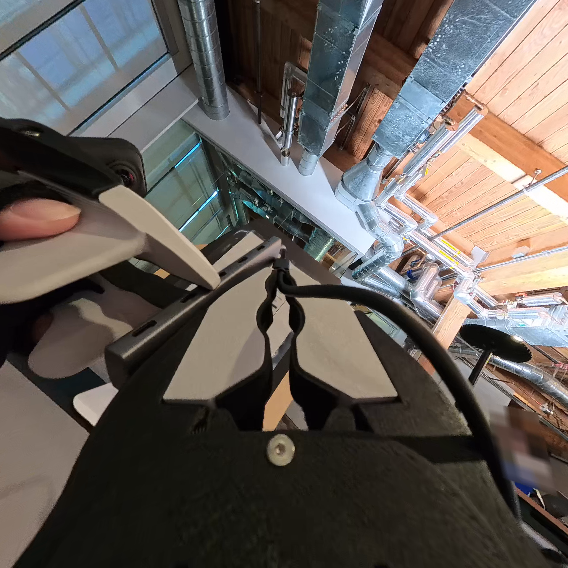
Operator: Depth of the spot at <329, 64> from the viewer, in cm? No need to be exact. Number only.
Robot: 174
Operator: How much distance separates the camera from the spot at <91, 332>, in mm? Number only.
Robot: 110
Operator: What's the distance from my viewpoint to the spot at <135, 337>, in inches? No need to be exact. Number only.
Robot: 3
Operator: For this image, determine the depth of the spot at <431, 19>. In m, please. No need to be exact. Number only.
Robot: 1.74
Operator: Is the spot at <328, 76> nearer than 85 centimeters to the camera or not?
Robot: No
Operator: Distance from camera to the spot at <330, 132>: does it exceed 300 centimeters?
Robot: No
